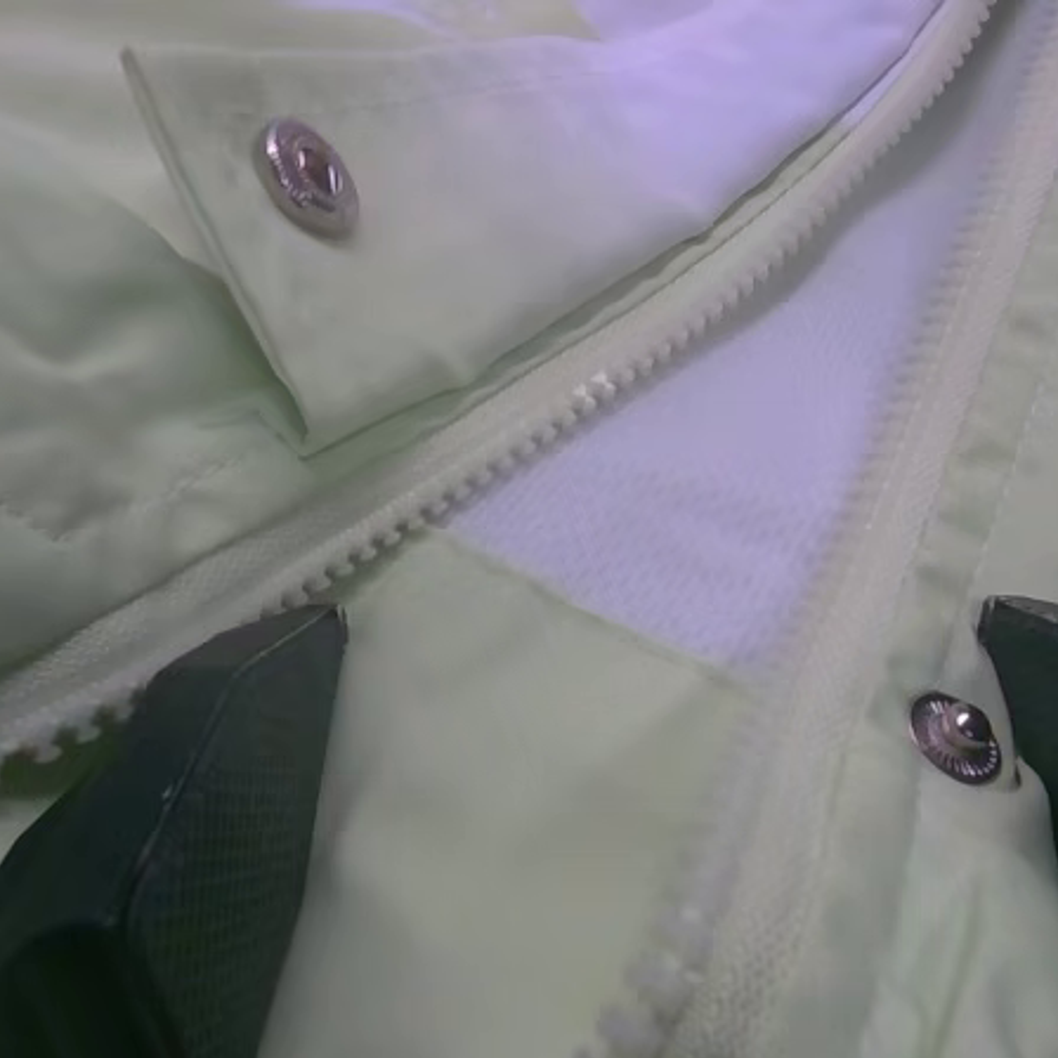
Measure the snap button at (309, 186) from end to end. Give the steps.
Real size ~ 1.3 cm
Opposite edges: (273, 122), (340, 239)
Size in pixels = sqrt((340 - 273)**2 + (239 - 122)**2) = 135 px
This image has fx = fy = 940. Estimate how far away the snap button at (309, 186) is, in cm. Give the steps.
Depth = focal length * real size / size in pixels = 940 * 1.3 / 135 = 9.1 cm
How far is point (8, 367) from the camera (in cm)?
8.0
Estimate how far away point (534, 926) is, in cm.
8.3
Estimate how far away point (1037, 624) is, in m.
0.089
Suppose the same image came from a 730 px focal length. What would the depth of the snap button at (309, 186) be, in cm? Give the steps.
Depth = focal length * real size / size in pixels = 730 * 1.3 / 135 = 7.0 cm
